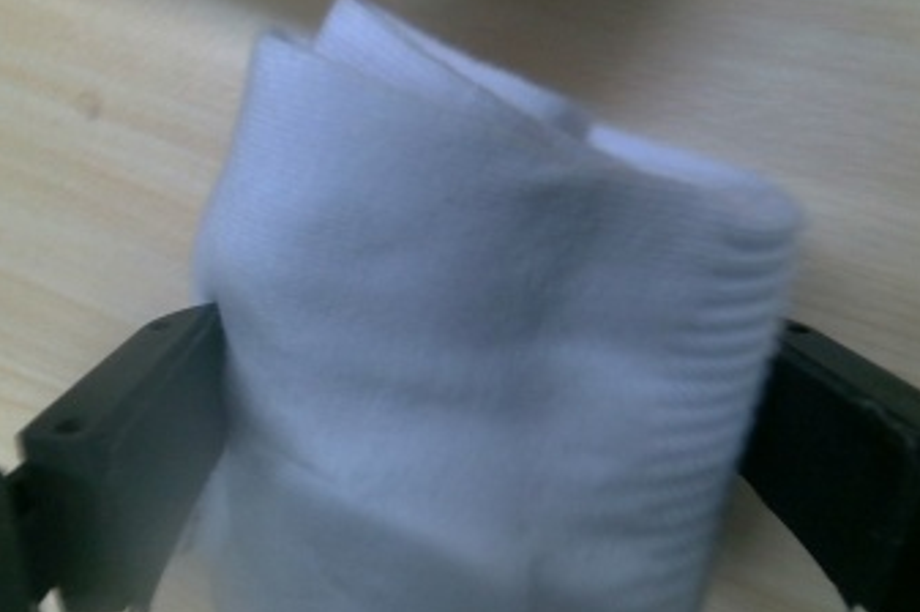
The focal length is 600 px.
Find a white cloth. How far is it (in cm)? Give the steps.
Pixel: (495, 274)
Endpoints: (196, 286), (743, 438)
Apparent span = sqrt((743 - 196)**2 + (438 - 286)**2) = 568 px
Actual span ~ 8.9 cm
Depth = focal length * actual span / apparent span = 600 * 8.9 / 568 = 9.4 cm
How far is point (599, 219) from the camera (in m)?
0.09
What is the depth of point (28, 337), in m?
0.14
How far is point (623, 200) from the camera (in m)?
0.08
